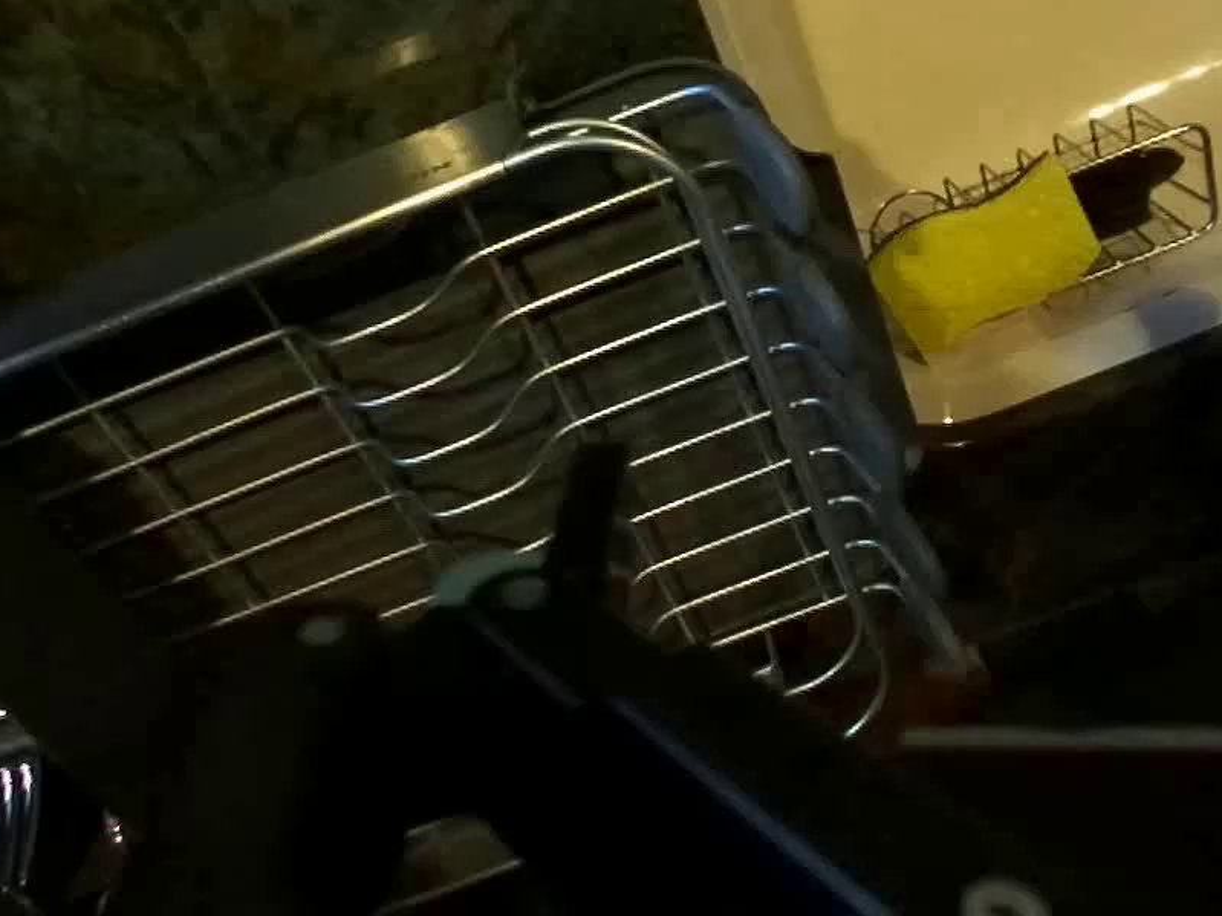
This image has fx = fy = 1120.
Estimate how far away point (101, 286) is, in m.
0.40
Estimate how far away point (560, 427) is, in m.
0.50
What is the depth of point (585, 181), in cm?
43.9
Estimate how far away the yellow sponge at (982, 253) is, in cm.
65.3
